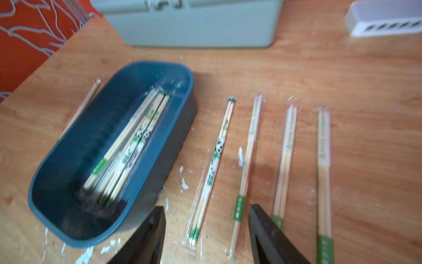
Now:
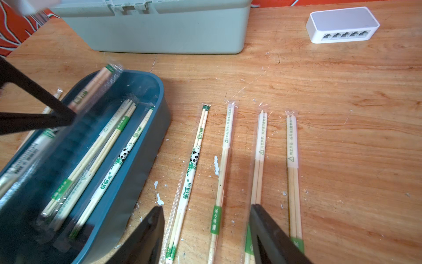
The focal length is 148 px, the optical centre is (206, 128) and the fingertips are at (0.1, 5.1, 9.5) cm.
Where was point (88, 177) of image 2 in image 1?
[121, 158]
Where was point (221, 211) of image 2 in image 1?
[244, 201]
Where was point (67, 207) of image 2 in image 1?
[103, 183]
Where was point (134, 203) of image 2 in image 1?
[161, 185]
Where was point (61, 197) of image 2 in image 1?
[98, 174]
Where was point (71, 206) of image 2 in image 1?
[107, 182]
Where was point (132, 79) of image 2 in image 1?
[163, 70]
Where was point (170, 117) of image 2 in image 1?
[196, 108]
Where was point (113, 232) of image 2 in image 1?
[143, 208]
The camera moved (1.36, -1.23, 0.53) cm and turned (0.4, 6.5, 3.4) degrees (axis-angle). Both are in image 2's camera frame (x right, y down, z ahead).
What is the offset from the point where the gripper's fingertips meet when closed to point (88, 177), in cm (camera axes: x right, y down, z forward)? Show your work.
In image 1: (121, 158)
Lens distortion: small
With the camera's turn undone = (121, 158) rotated by (-0.4, -6.5, -3.4) degrees = (99, 167)
Parallax in x = 99 - 88 = 11 px
Pixels from centre = 99 - 206 = -107 px
Depth = (focal length * move right - pixels from centre * move ahead) / parallax = (148 * 1.36 - (-107) * 0.53) / 11 = (201.28 - (-56.71)) / 11 = 257.99 / 11 = 23.5 cm
Right of the camera: about -18.8 cm
Down from the camera: about 7.3 cm
From the fingertips = (right, down, depth) - fingertips = (-18.8, 7.3, 23.5) - (0.1, 5.1, 9.5) = (-18.9, 2.2, 14.0) cm
Between the fingers? no
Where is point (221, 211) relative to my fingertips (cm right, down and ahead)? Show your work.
In image 1: (244, 201)
Lens distortion: small
With the camera's turn undone = (244, 201) rotated by (-0.4, -6.5, -3.4) degrees = (231, 199)
Parallax in y = 199 - 211 = -12 px
Pixels from centre = 199 - 128 = 71 px
Depth = (focal length * move down - pixels from centre * move ahead) / parallax = (148 * (-1.23) - 71 * 0.53) / (-12) = (-182.04 - 37.63) / (-12) = -219.67 / (-12) = 18.3 cm
Right of the camera: about 1.8 cm
Down from the camera: about 9.6 cm
From the fingertips = (right, down, depth) - fingertips = (1.8, 9.6, 18.3) - (0.1, 5.1, 9.5) = (1.7, 4.5, 8.8) cm
Between the fingers? no
